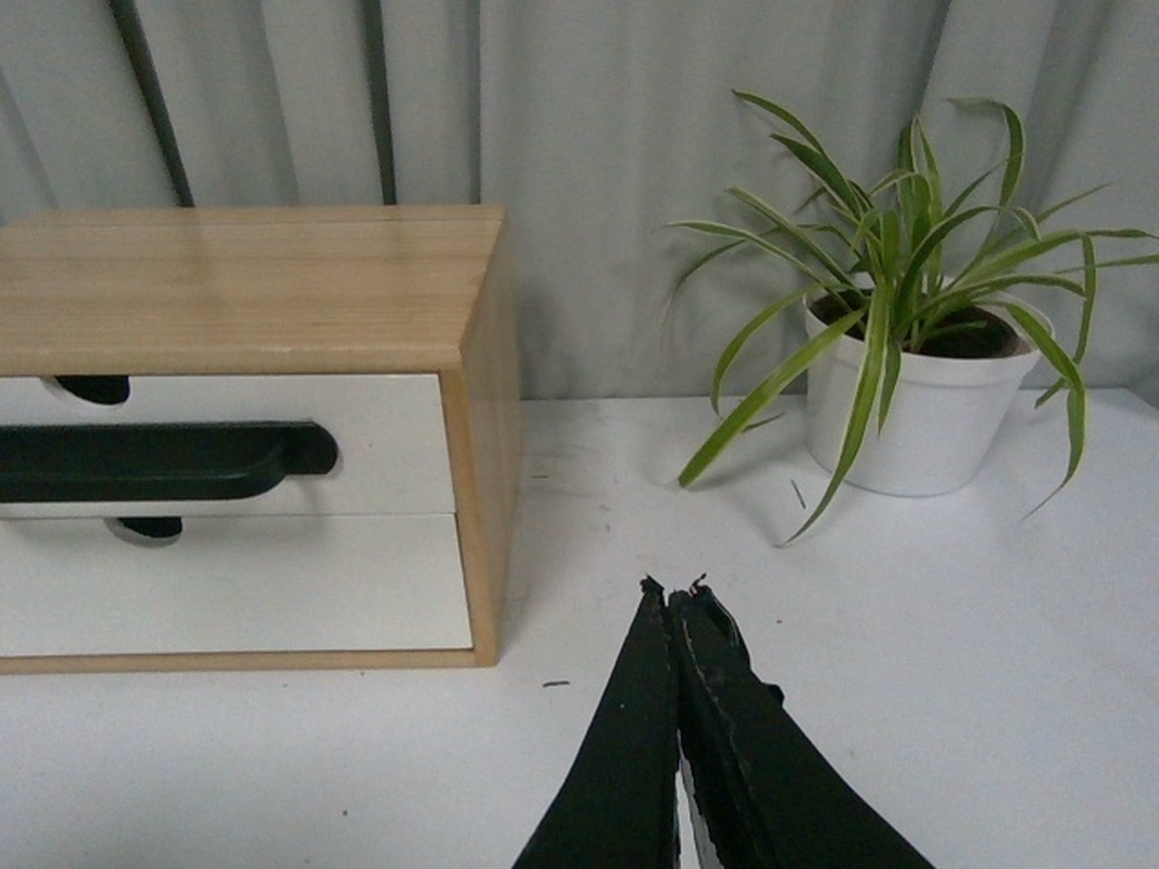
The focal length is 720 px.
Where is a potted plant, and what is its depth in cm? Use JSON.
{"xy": [888, 362], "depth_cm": 48.6}
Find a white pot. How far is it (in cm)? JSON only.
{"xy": [951, 402], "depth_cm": 50.7}
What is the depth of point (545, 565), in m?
0.513
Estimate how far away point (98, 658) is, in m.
0.421
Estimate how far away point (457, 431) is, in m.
0.342
